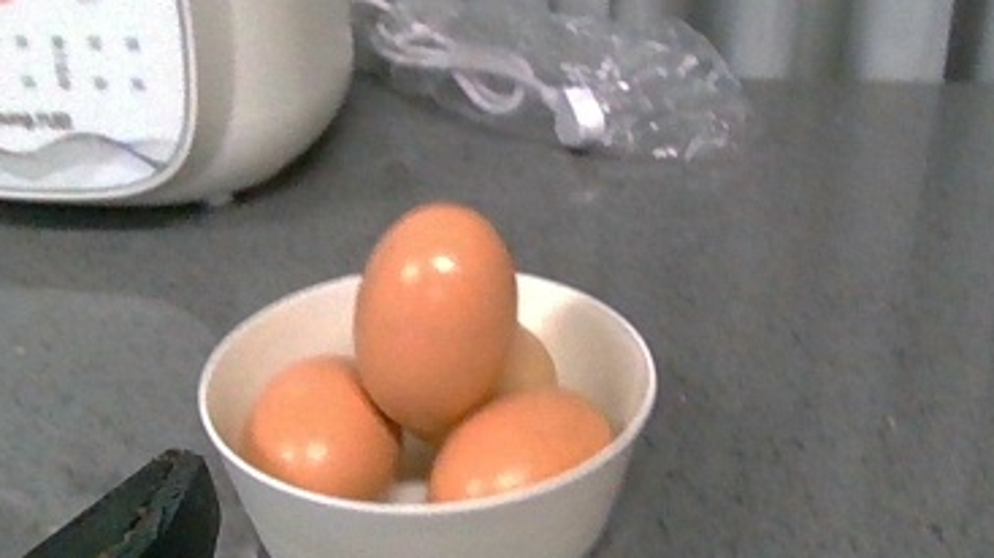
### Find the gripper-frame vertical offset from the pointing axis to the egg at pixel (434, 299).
Down 3.1 inches

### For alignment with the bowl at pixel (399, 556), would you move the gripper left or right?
Left

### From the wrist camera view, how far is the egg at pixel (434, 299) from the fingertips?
About 6.9 inches

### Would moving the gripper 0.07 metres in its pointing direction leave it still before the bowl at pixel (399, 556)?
Yes

